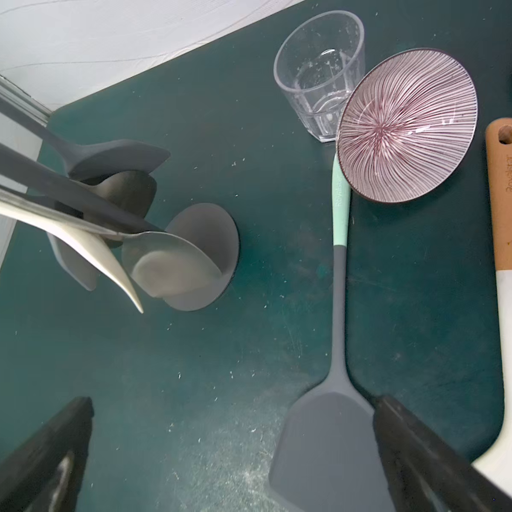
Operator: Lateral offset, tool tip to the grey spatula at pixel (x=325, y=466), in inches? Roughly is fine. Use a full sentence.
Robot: Seen from the wrist camera, the grey spatula at pixel (x=325, y=466) is offset from the fingertips by 3 in right.
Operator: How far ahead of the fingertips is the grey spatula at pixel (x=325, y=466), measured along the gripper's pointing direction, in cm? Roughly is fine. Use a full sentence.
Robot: Moving straight along its axis, the tool tip reaches the level of the grey spatula at pixel (x=325, y=466) after 8 cm.
